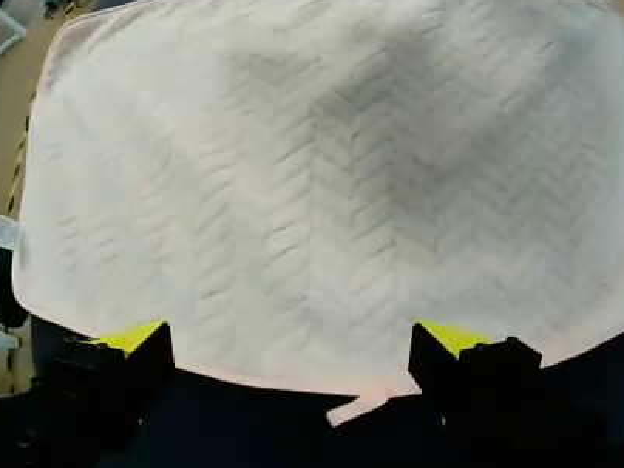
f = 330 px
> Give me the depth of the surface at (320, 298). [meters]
0.195 m.
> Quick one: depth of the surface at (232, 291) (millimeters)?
199 mm.
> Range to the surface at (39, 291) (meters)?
0.217 m.
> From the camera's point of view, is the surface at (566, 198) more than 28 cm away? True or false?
False.
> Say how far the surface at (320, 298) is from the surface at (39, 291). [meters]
0.250 m.
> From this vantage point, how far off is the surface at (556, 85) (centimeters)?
18.4 cm.
